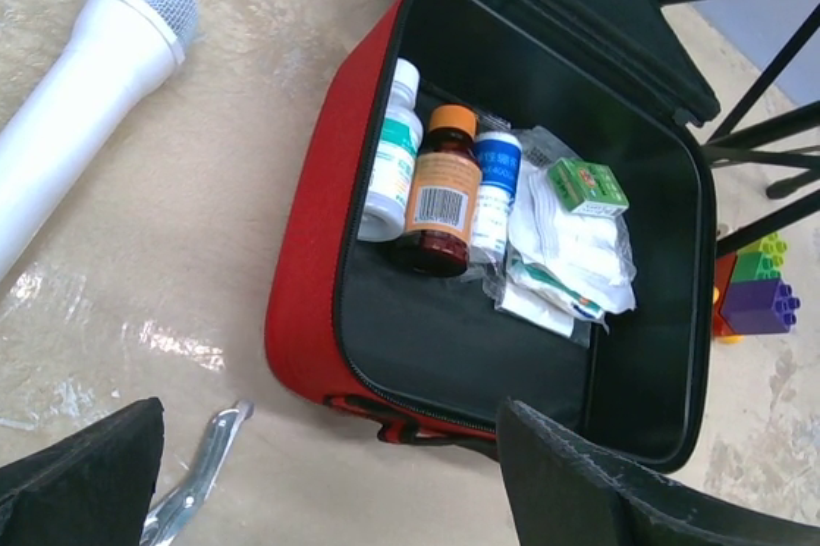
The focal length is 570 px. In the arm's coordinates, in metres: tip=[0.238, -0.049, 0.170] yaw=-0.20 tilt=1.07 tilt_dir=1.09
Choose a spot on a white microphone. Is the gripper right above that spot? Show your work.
White microphone: pixel (134, 31)
Where the gripper would land: (197, 408)
Offset right in the picture ≈ -0.046 m
Offset up in the picture ≈ 0.165 m
Picture right, in the arm's axes = (cos(yaw), sin(yaw)) = (cos(-0.20), sin(-0.20)) = (0.980, -0.199)
Picture up, in the arm's axes = (-sin(yaw), cos(yaw)) = (0.199, 0.980)
Move = offset right * picture right + offset up * picture up = -0.046 * (0.980, -0.199) + 0.165 * (0.199, 0.980) = (-0.012, 0.171) m
Goal = tip + move = (0.238, -0.049) + (-0.012, 0.171) = (0.226, 0.122) m
Length of the move = sqrt((-0.012)^2 + 0.171^2) = 0.171 m
Lined up (within 0.02 m)? 0.171 >= 0.02, so no
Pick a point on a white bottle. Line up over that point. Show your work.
White bottle: pixel (401, 135)
Where the gripper would land: (197, 408)
Offset right in the picture ≈ 0.088 m
Offset up in the picture ≈ 0.143 m
Picture right, in the arm's axes = (cos(yaw), sin(yaw)) = (cos(-0.20), sin(-0.20)) = (0.980, -0.199)
Picture up, in the arm's axes = (-sin(yaw), cos(yaw)) = (0.199, 0.980)
Move = offset right * picture right + offset up * picture up = 0.088 * (0.980, -0.199) + 0.143 * (0.199, 0.980) = (0.115, 0.123) m
Goal = tip + move = (0.238, -0.049) + (0.115, 0.123) = (0.353, 0.074) m
Length of the move = sqrt(0.115^2 + 0.123^2) = 0.168 m
Lined up to begin with (within 0.02 m)? 0.168 >= 0.02, so no
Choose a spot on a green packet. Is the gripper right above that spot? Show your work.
Green packet: pixel (587, 187)
Where the gripper would land: (197, 408)
Offset right in the picture ≈ 0.228 m
Offset up in the picture ≈ 0.141 m
Picture right, in the arm's axes = (cos(yaw), sin(yaw)) = (cos(-0.20), sin(-0.20)) = (0.980, -0.199)
Picture up, in the arm's axes = (-sin(yaw), cos(yaw)) = (0.199, 0.980)
Move = offset right * picture right + offset up * picture up = 0.228 * (0.980, -0.199) + 0.141 * (0.199, 0.980) = (0.251, 0.093) m
Goal = tip + move = (0.238, -0.049) + (0.251, 0.093) = (0.489, 0.044) m
Length of the move = sqrt(0.251^2 + 0.093^2) = 0.268 m
Lined up (within 0.02 m)? 0.268 >= 0.02, so no
